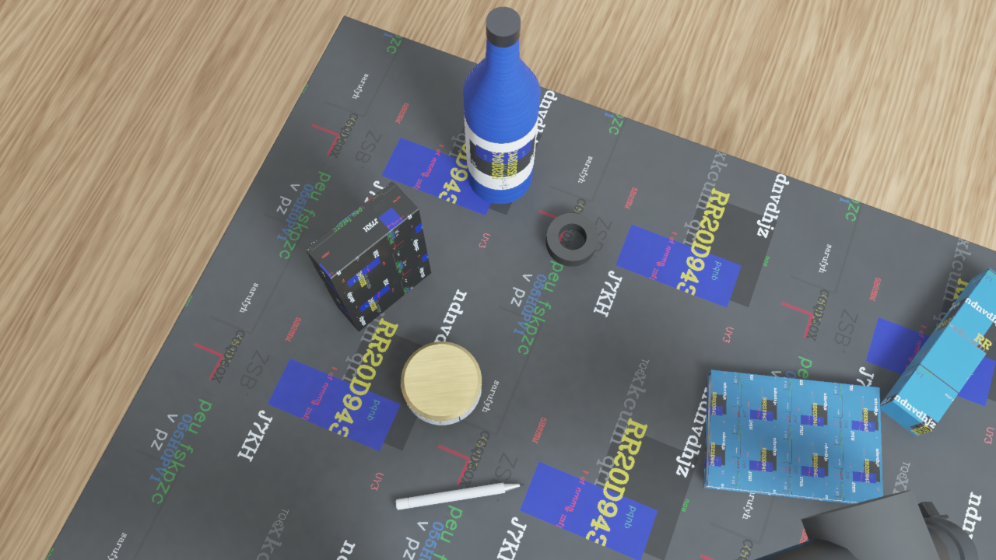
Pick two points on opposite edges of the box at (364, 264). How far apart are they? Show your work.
Physical size ~ 11.2 cm
Edges: (329, 292), (421, 220)
Size in the image = sqrt((421 - 329)**2 + (292 - 220)**2) = 117 px
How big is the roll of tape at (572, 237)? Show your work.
Physical size ~ 6.2 cm
Edges: (565, 265), (578, 214)
Size in the image = sqrt((578 - 565)**2 + (265 - 214)**2) = 53 px
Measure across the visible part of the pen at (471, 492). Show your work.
Physical size ~ 13.3 cm
Edges: (396, 504), (523, 484)
Size in the image = sqrt((523 - 396)**2 + (504 - 484)**2) = 129 px
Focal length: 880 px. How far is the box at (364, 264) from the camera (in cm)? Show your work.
Distance from the camera = focal length * physical size / size in the image = 880 * 11.2 / 117 = 84.2 cm
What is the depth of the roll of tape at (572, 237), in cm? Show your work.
Distance from the camera = focal length * physical size / size in the image = 880 * 6.2 / 53 = 102.9 cm
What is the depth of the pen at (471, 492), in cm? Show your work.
Distance from the camera = focal length * physical size / size in the image = 880 * 13.3 / 129 = 90.7 cm
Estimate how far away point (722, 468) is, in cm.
91.3
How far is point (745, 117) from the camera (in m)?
1.92
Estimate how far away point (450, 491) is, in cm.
91.5
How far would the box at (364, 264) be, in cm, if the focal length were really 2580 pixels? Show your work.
Distance from the camera = focal length * physical size / size in the image = 2580 * 11.2 / 117 = 247.0 cm
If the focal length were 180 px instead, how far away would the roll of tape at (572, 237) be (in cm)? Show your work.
Distance from the camera = focal length * physical size / size in the image = 180 * 6.2 / 53 = 21.1 cm
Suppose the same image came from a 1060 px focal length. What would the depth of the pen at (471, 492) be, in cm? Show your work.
Distance from the camera = focal length * physical size / size in the image = 1060 * 13.3 / 129 = 109.3 cm
